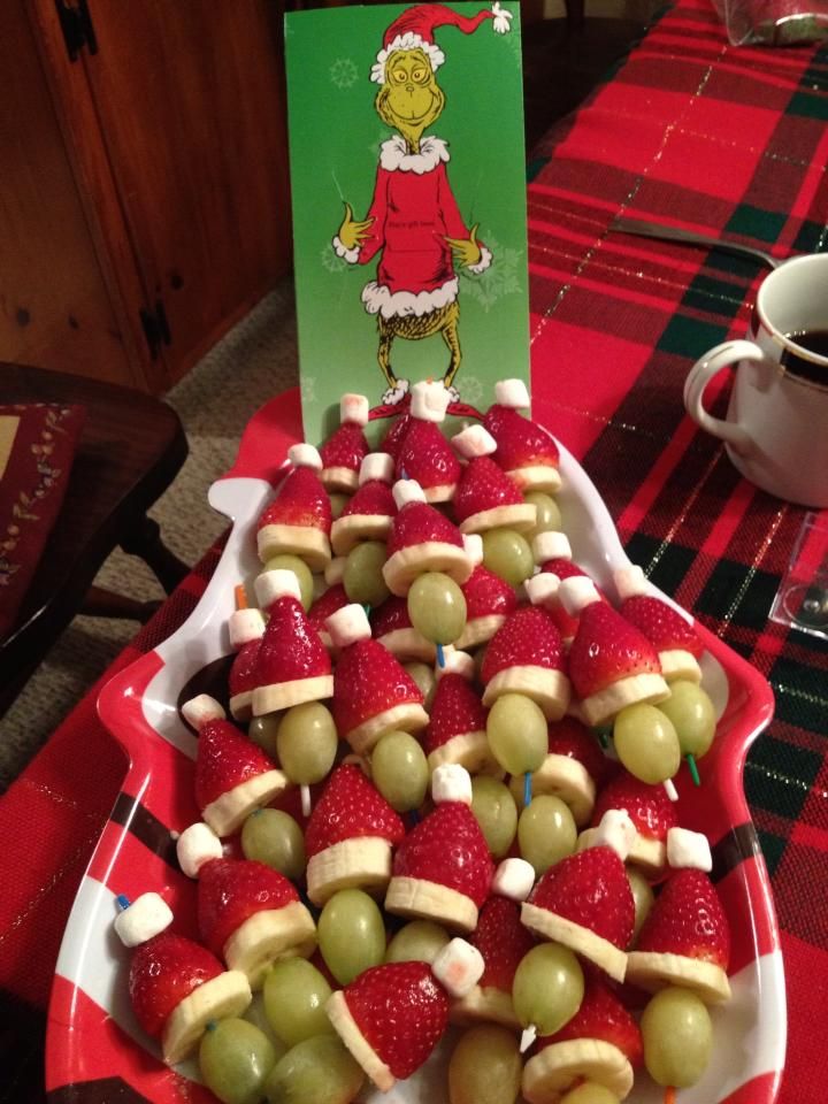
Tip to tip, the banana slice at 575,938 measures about 1.2 inches.
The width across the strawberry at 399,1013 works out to 1.1 inches.
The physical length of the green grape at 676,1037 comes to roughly 1.0 inches.
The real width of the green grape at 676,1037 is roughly 0.7 inches.
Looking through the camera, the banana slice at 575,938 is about 14.3 inches away.
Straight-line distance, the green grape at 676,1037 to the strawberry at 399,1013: 2.7 inches.
